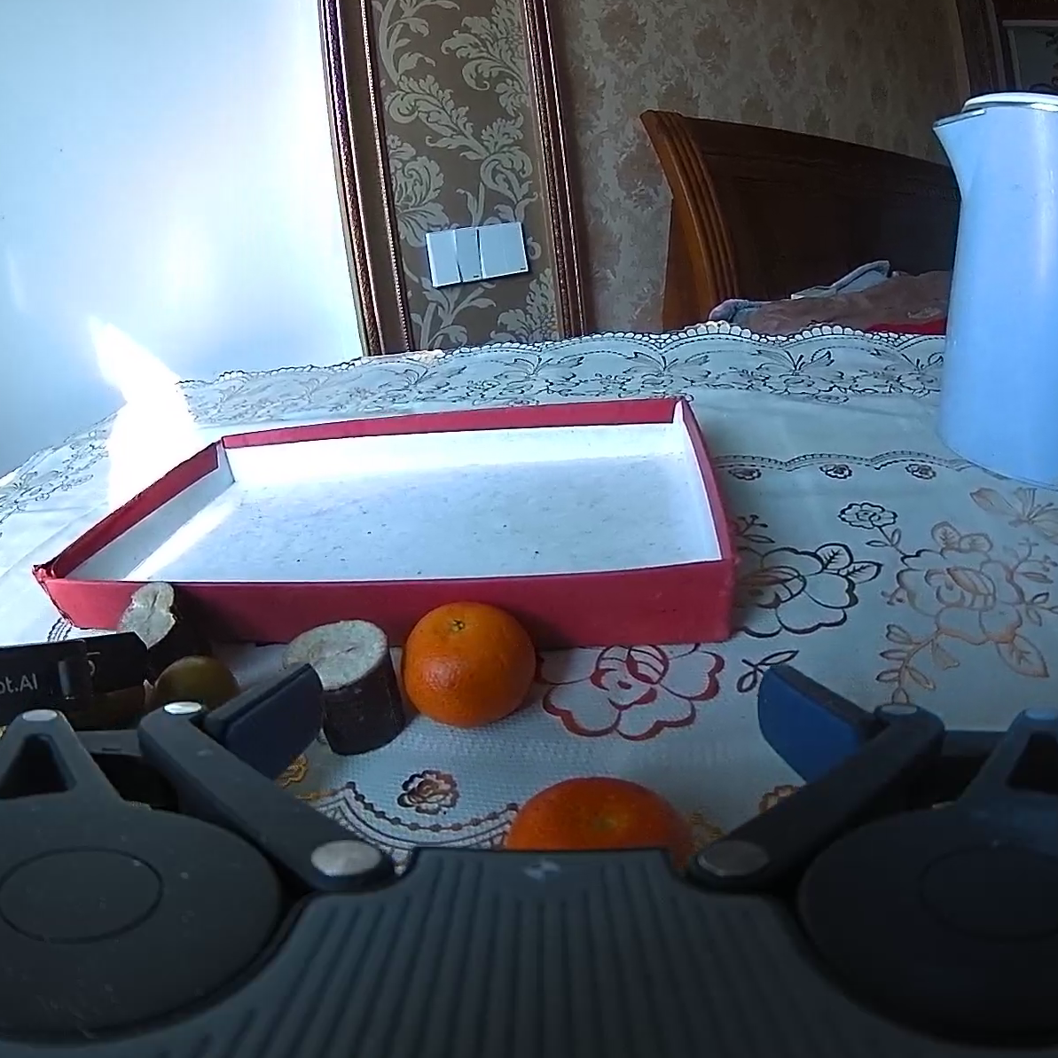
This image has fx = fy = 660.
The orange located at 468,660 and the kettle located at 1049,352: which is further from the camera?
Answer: kettle
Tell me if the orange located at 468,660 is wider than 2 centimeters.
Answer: Yes.
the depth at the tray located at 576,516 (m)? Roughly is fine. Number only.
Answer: 0.33
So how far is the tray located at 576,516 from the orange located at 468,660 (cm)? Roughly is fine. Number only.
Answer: 14
